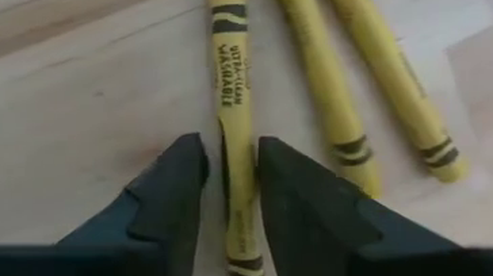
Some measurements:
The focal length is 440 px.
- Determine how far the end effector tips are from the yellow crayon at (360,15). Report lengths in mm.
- About 47 mm.
